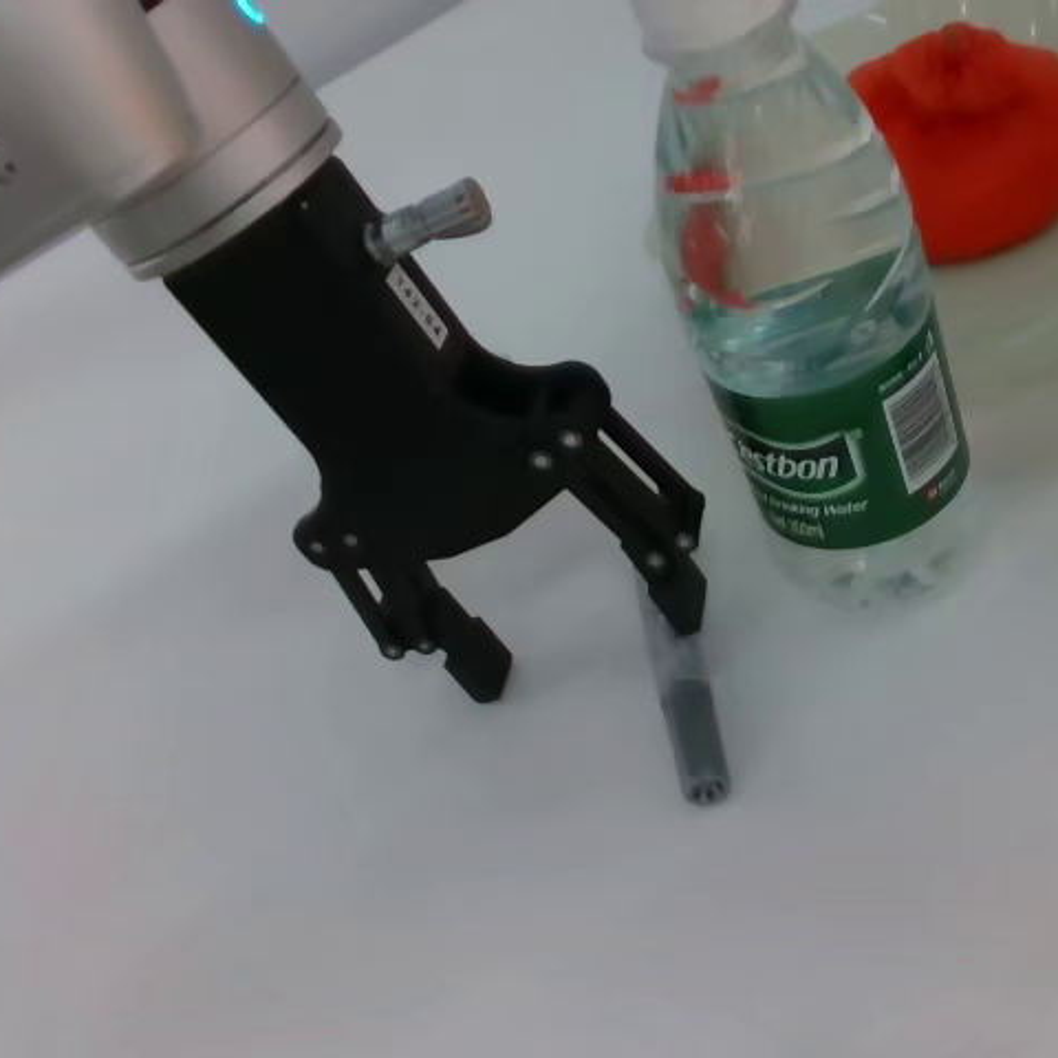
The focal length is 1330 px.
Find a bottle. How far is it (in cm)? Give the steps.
Location: (818, 331)
Edges: (684, 323), (924, 255)
Size in pixels = √((924 − 684)² + (323 − 255)²) = 249 px
True size ≈ 5.5 cm
Distance = focal length × true size ÷ size in pixels = 1330 × 5.5 ÷ 249 = 29.4 cm
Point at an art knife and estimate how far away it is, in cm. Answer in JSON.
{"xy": [686, 702], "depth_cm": 34.1}
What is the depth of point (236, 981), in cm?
33.6
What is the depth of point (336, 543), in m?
0.315
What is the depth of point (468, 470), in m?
0.298
